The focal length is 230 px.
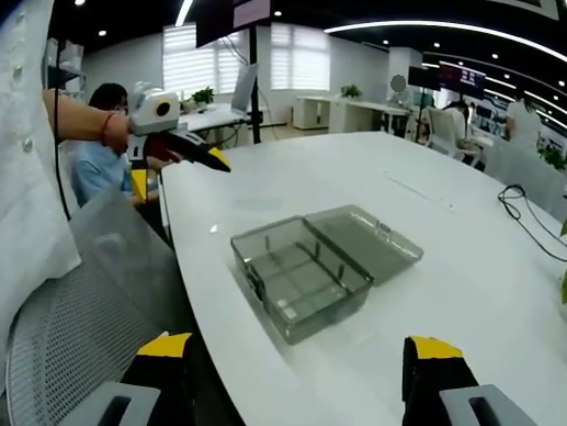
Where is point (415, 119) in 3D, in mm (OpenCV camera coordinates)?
(2334, -1776, 3498)

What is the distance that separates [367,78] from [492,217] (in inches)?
255.68

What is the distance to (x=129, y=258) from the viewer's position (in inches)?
9.41

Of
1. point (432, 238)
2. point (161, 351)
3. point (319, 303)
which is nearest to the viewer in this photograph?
point (161, 351)

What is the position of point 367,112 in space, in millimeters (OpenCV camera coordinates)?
(1534, -1919, 3872)

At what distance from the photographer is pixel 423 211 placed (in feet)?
1.49

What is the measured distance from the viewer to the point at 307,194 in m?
0.52

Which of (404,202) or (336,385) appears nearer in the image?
(336,385)

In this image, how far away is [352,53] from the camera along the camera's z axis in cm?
494.2

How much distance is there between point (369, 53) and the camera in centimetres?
506.3

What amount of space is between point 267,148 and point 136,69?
486.6cm

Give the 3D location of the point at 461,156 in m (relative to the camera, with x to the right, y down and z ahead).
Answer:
(1.610, -0.573, 1.639)

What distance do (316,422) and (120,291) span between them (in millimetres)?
232

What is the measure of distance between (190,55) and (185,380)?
5.44 metres

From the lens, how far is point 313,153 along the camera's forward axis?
0.79m

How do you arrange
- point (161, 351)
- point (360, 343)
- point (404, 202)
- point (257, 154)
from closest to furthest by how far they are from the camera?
point (161, 351) < point (360, 343) < point (404, 202) < point (257, 154)

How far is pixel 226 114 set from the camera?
3.431ft

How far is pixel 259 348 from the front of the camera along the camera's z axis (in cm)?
21.6

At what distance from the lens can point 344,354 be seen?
0.20 m

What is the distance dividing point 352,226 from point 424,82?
3787 millimetres

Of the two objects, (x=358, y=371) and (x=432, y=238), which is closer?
(x=358, y=371)

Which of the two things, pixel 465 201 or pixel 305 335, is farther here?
pixel 465 201

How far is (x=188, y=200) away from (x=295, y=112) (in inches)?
192.40
